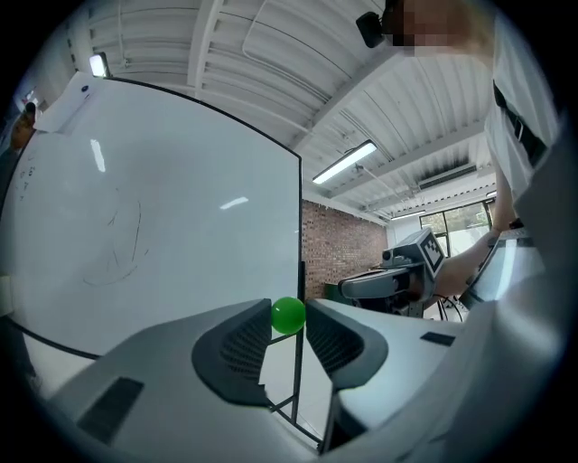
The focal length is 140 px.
* **point column 365, row 117 depth value:** 171 cm
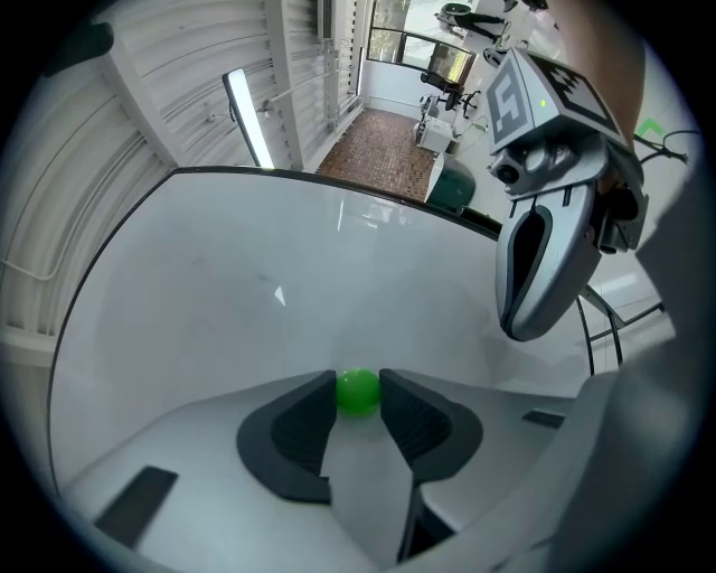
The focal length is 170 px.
* **point column 470, row 321 depth value:** 17 cm
